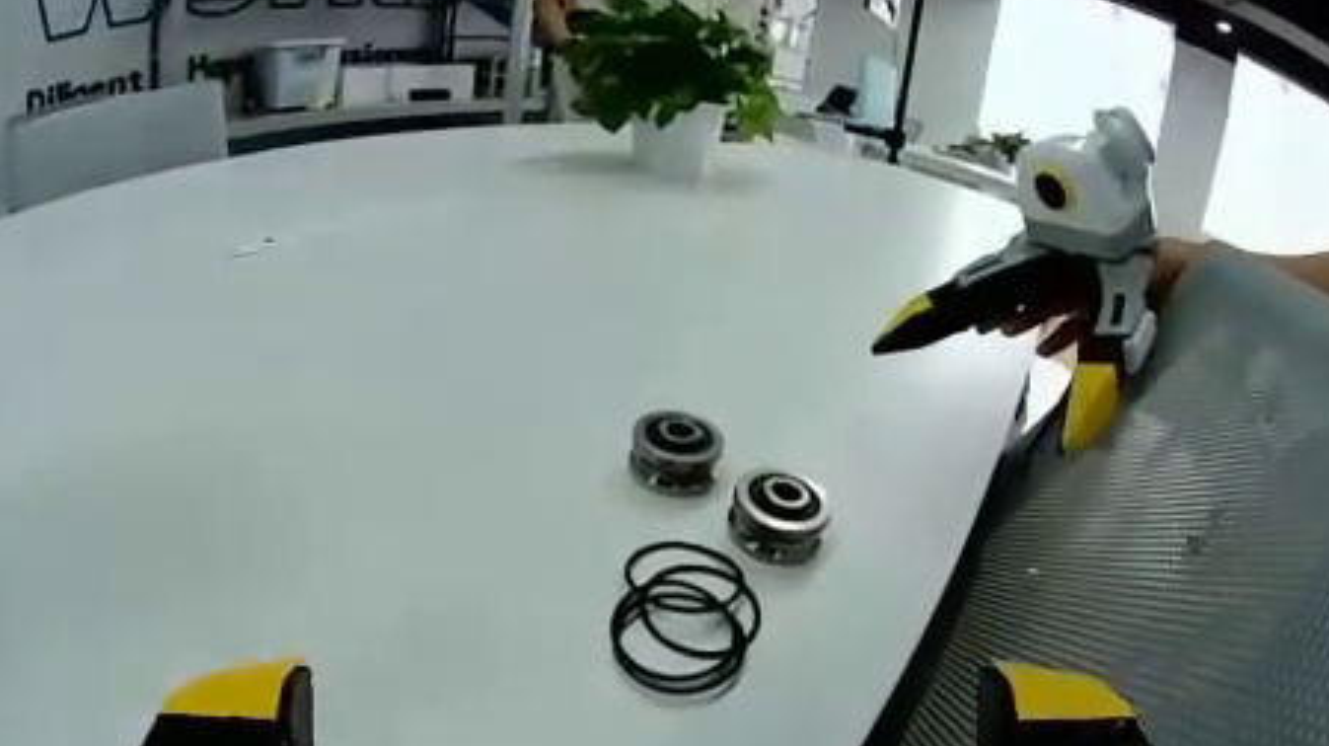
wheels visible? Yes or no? Yes.
